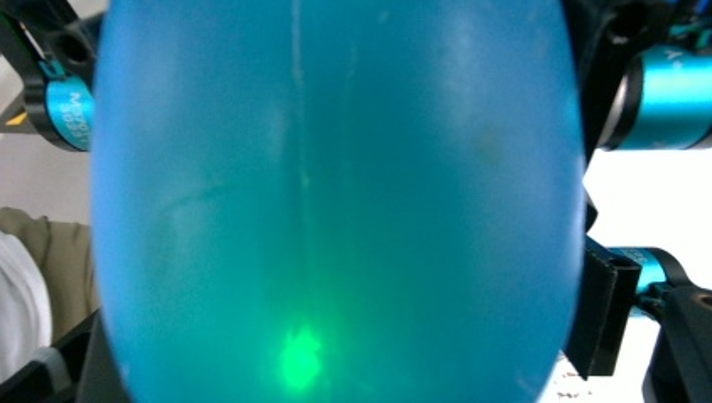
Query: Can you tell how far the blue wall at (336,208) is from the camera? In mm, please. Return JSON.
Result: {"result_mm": 52}
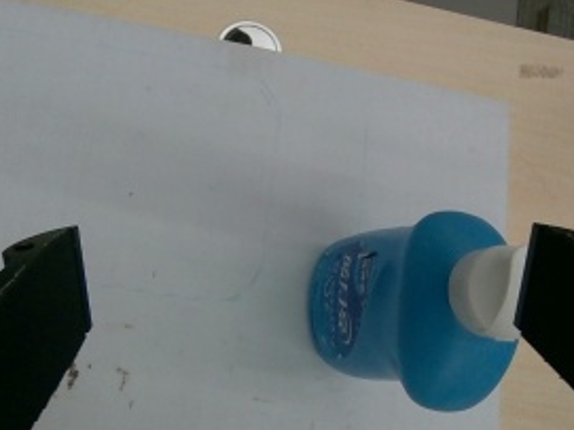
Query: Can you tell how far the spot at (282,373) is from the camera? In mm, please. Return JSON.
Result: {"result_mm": 328}
